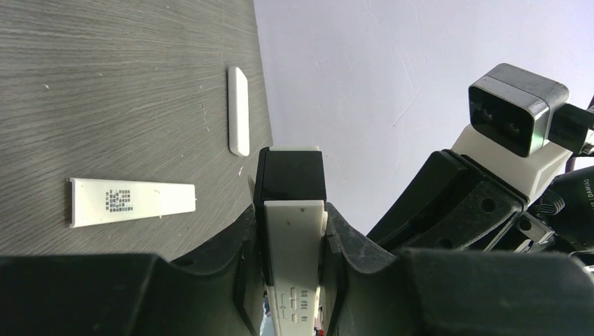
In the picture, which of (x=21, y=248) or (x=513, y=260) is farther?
(x=21, y=248)

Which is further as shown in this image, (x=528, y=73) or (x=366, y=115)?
(x=366, y=115)

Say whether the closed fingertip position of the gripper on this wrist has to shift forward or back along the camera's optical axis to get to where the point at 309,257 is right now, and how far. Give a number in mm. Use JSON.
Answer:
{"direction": "back", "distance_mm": 33}

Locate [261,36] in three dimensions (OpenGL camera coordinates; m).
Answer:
(-0.083, 0.311, -0.705)

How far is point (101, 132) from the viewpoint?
0.203 m

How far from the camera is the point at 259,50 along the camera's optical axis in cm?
69.2

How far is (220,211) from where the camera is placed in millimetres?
400

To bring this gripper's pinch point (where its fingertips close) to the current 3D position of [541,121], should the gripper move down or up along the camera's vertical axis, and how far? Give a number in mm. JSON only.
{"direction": "up", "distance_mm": 42}

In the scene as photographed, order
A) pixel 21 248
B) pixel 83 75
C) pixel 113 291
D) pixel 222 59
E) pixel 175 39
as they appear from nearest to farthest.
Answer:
pixel 113 291 → pixel 21 248 → pixel 83 75 → pixel 175 39 → pixel 222 59

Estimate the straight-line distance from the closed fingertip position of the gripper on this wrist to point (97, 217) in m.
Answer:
0.130

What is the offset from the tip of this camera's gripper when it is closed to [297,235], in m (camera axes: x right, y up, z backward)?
(0.003, -0.006, 0.041)

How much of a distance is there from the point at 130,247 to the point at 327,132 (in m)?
0.611

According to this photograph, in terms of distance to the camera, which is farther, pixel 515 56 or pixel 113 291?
pixel 515 56

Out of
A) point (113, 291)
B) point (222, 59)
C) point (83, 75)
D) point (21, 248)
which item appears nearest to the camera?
point (113, 291)

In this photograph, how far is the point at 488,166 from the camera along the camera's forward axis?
182 mm

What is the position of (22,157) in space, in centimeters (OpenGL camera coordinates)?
(-13.8, 0.5, -15.1)

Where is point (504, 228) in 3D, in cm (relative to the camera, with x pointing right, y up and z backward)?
(11.4, -3.3, -16.5)

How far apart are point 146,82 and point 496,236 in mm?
280

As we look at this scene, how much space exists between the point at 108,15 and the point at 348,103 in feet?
1.956

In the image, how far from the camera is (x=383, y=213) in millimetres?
844

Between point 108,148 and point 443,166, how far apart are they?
225 millimetres

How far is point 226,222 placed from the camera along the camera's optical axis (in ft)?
1.363

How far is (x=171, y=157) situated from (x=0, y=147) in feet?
0.488

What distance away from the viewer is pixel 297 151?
116mm

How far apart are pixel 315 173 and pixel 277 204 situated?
1.9cm

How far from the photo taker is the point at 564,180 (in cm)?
20.4

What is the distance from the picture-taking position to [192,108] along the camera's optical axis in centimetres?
34.1
